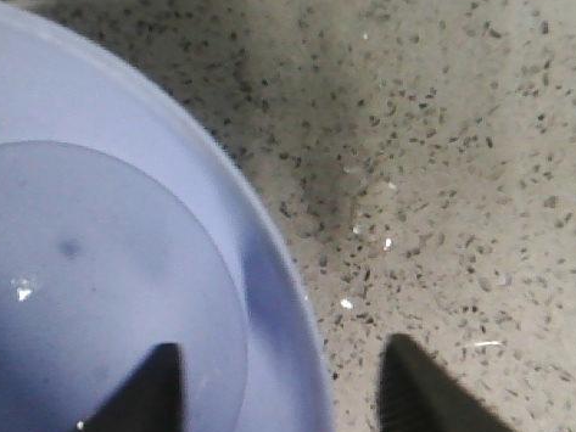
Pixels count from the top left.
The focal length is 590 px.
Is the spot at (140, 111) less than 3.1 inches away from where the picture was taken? No
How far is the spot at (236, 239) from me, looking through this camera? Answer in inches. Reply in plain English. I'd say 4 inches.
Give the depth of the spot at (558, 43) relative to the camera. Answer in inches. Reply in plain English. Roughly 6 inches.
